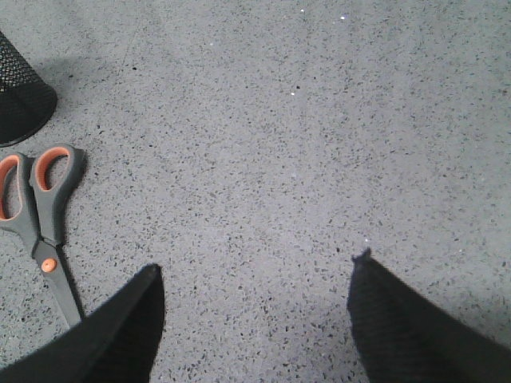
lateral correction for the scissors seen at column 37, row 223 - left
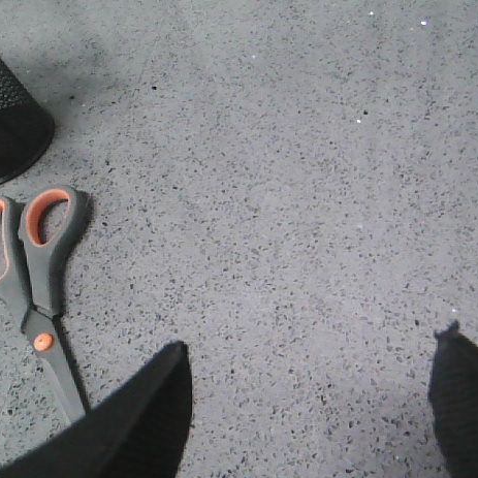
lateral correction for the scissors seen at column 28, row 284 - left
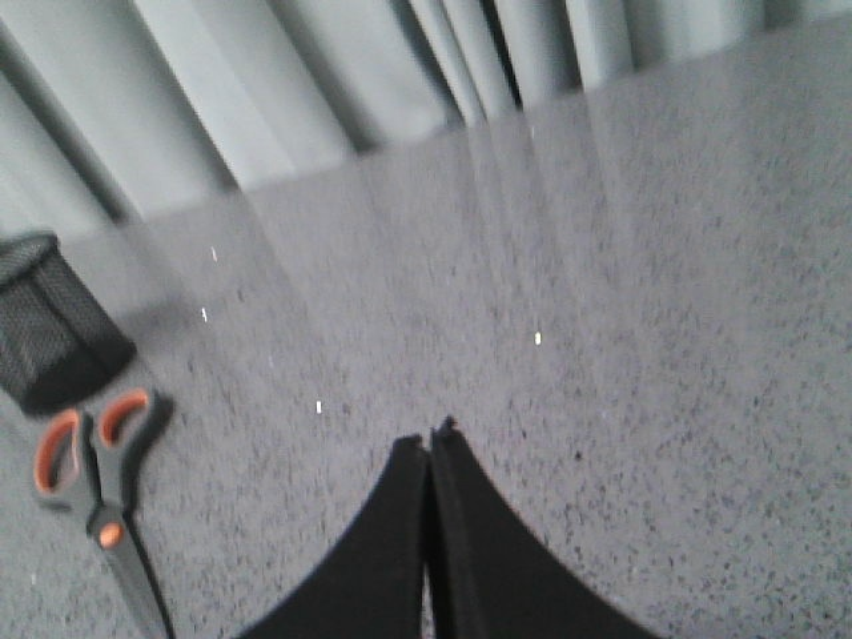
lateral correction for the scissors seen at column 96, row 491 - left
